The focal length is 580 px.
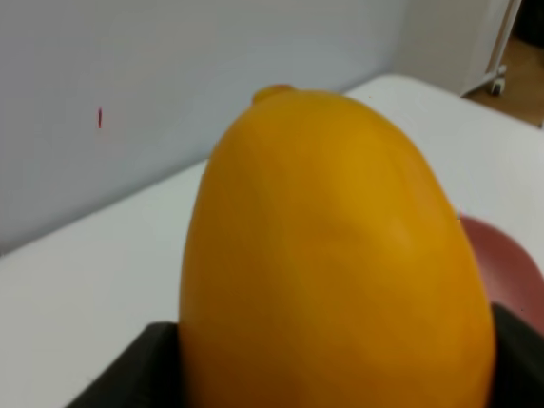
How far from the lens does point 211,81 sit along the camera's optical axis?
1.602 feet

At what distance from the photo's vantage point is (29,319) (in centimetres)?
35.3

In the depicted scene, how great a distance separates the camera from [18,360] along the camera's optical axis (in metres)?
0.33

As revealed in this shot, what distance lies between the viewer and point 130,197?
46.3 cm

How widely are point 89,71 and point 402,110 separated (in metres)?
0.34

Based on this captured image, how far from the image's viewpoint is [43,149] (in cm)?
39.0

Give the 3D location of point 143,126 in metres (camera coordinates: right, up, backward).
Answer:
(-0.100, 0.061, -0.451)

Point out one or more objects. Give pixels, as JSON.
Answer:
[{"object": "mango", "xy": [335, 252]}]

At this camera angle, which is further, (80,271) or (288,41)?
(288,41)

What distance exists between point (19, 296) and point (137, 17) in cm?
19.8

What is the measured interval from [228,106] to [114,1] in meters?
0.16

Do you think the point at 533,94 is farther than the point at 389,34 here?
Yes

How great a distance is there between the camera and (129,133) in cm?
44.4

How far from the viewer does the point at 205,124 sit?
1.671 ft

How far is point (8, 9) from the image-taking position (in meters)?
0.33

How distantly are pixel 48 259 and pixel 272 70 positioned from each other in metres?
0.27

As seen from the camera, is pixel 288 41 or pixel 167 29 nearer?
pixel 167 29

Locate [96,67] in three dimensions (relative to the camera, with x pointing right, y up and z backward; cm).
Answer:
(-11.8, 9.2, -39.1)
